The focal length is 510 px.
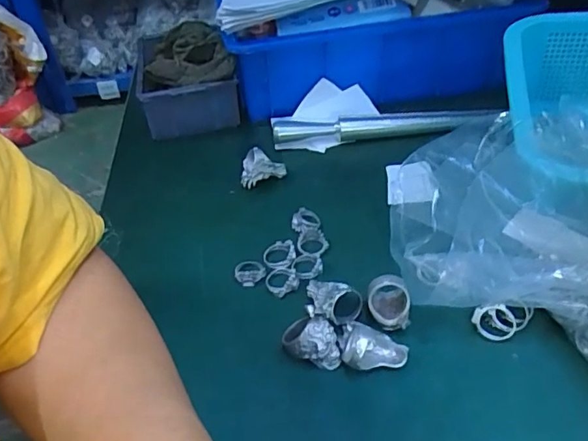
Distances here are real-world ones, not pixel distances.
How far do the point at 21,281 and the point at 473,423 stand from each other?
0.242 metres

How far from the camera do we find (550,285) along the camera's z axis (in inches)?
11.46

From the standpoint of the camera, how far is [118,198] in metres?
0.441

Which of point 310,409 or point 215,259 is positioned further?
point 215,259

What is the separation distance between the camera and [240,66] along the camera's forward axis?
47.7 cm

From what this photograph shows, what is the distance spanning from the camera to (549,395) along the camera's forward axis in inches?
11.50

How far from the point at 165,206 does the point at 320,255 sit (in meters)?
0.150

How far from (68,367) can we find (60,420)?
0.023 meters

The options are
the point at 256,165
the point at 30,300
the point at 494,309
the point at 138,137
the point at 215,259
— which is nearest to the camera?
the point at 30,300

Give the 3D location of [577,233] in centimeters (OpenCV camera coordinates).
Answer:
(16.2, 0.8, 30.5)

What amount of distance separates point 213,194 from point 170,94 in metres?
0.110

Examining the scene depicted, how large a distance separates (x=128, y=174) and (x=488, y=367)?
33.8 cm

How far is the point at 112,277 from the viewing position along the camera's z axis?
280 millimetres

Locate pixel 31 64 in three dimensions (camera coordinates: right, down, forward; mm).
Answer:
(-1095, -647, 2078)

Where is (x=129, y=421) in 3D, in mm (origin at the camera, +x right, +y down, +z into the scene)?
(-70, 85, 211)

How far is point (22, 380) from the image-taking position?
0.237m

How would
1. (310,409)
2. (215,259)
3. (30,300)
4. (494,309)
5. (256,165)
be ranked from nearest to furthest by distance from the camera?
(30,300) → (310,409) → (494,309) → (215,259) → (256,165)

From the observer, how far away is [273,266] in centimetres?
36.6

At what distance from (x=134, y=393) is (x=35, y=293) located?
6.6 centimetres

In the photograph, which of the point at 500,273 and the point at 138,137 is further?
the point at 138,137

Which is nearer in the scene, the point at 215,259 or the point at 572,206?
the point at 572,206

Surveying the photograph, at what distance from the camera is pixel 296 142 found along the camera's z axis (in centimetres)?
47.5

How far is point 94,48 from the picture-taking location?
2.287 m
